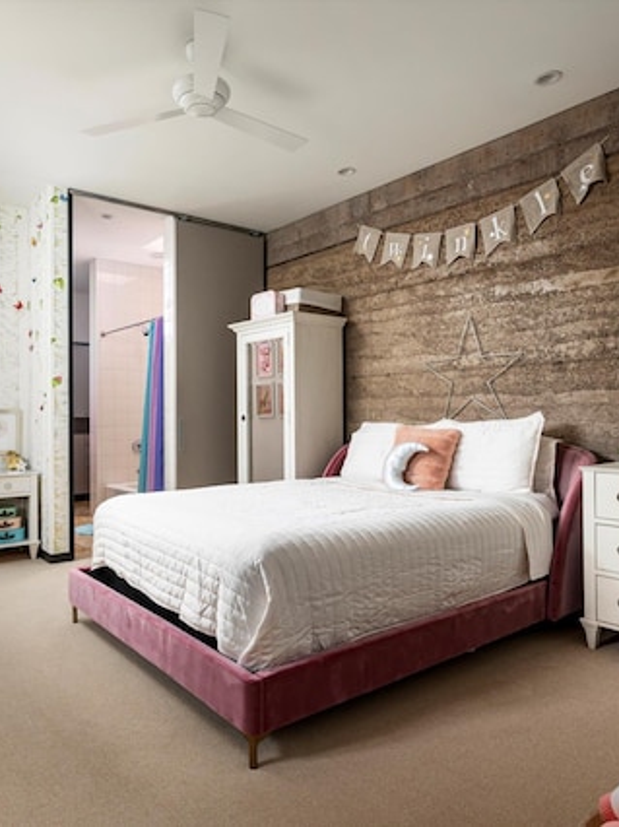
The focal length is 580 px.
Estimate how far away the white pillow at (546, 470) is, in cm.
299.2
